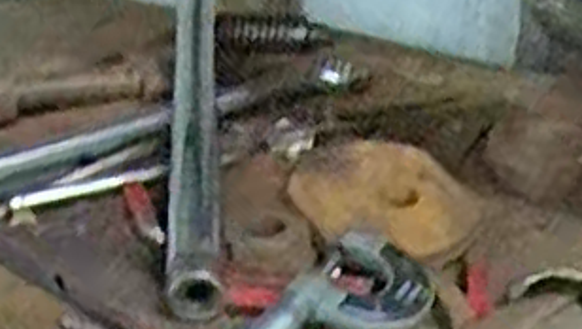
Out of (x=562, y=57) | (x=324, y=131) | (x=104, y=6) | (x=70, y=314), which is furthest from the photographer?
(x=562, y=57)

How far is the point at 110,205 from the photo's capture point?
582 mm

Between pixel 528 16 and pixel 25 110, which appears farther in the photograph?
pixel 528 16

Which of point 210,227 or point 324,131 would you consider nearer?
point 210,227

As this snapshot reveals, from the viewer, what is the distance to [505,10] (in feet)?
6.257

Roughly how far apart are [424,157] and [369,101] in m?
0.160

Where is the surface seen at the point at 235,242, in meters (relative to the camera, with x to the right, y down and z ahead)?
(-0.025, 0.036, 0.501)

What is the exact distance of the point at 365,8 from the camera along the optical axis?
1.963 metres

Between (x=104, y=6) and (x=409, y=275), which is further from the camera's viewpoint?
(x=104, y=6)

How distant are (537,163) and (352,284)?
0.477ft

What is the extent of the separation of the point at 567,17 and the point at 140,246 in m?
1.331

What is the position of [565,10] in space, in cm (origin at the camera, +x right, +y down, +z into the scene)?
(41.9, -23.6, 173.4)

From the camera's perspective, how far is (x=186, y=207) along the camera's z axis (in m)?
0.514

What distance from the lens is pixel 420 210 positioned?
53.0 cm

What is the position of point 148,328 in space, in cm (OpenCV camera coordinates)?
(-6.0, 6.9, 46.0)

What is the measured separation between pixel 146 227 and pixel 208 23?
0.785 ft

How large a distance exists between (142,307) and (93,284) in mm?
36

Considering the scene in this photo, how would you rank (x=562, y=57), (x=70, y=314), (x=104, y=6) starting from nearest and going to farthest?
(x=70, y=314) → (x=104, y=6) → (x=562, y=57)

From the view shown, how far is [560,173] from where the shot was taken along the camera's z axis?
0.578m

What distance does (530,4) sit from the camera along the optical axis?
1.765 m

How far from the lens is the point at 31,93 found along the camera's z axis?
66.3cm

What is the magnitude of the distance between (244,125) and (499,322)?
226mm

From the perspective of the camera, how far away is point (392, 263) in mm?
493
